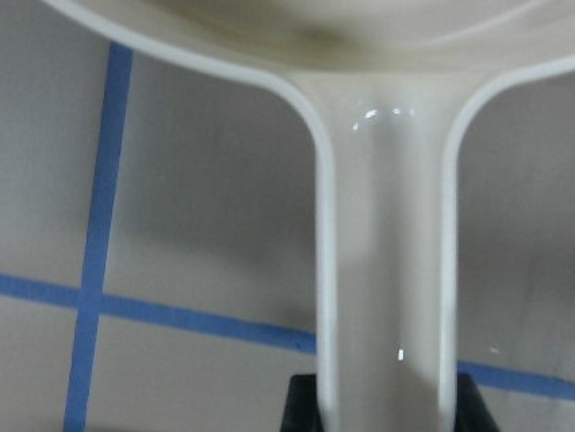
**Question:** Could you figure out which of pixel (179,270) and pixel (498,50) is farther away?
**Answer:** pixel (179,270)

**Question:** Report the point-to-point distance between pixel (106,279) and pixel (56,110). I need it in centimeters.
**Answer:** approx 7.4 cm

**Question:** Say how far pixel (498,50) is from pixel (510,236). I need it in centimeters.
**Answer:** My estimate is 11.5 cm.

